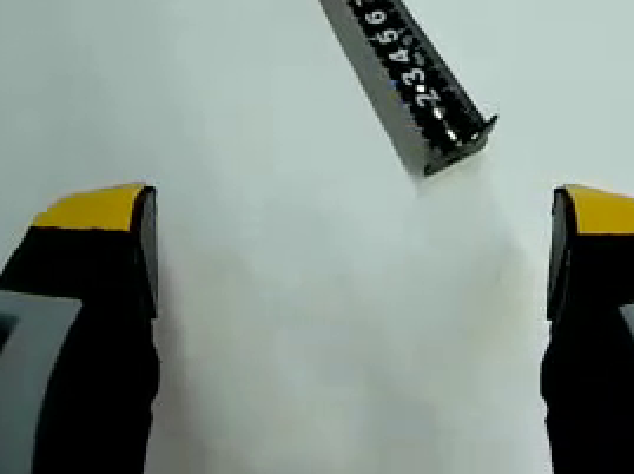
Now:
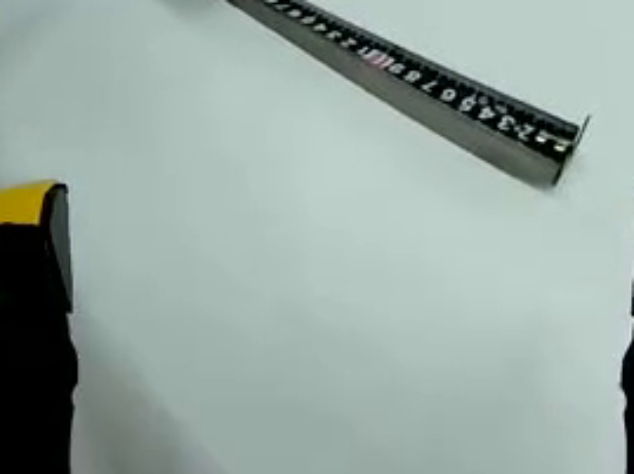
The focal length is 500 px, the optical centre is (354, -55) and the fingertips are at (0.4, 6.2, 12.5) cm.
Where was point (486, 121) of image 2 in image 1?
[393, 65]
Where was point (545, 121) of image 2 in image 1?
[454, 96]
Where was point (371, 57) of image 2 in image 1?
out of view
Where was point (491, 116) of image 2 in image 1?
[403, 61]
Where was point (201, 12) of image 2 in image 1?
out of view
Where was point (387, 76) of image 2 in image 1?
out of view
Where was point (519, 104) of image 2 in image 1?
[439, 63]
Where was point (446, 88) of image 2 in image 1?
[378, 9]
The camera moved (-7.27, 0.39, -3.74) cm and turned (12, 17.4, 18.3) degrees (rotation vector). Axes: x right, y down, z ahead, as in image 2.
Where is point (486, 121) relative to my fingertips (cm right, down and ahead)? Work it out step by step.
In image 1: (393, 65)
Lens distortion: large, but it has little effect on this depth
With the camera's turn undone = (393, 65) rotated by (-12, -17.4, -18.3) degrees = (296, 189)
Shift in x = 296 − 486 = -190 px
Pixels from centre = 296 − 354 = -58 px
Depth = (focal length × move right − pixels from centre × move ahead) ÷ shift = (500 × (-7.27) − (-58) × (-3.74)) ÷ (-190) = (-3635 − 216.92) ÷ (-190) = -3851.92 ÷ (-190) = 20.3 cm
Right of the camera ≈ 5.7 cm
Down from the camera ≈ 7.7 cm
Offset = (right, down, depth) − fingertips = (5.7, 7.7, 20.3) − (0.4, 6.2, 12.5) = (5.3, 1.5, 7.8) cm
Between the fingers? no
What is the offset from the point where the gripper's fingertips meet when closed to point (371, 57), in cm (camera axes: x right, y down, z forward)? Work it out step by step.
In image 1: out of view, so can't triangulate
Depth by eye ≈ 23.3 cm
Right of the camera = (x − centre x) × depth ÷ focal length = (371 − 354) × 23.3 ÷ 500 = 0.8 cm
Down from the camera = (y − centre y) × depth ÷ focal length = (57 − (-55)) × 23.3 ÷ 500 = 5.2 cm
Offset = (right, down, depth) − fingertips = (0.8, 5.2, 23.3) − (0.4, 6.2, 12.5) = (0.4, -1.0, 10.8) cm
Between the fingers? no
